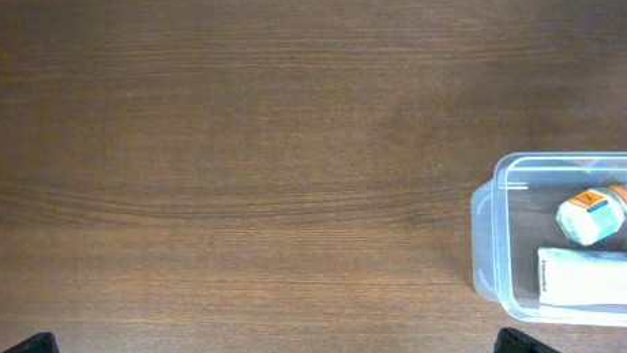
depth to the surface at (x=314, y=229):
45.9 centimeters
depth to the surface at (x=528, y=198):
46.0 centimeters
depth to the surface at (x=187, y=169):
47.5 centimeters
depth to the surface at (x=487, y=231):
44.9 centimeters
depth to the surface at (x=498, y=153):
47.2 centimeters
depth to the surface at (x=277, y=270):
45.0 centimeters
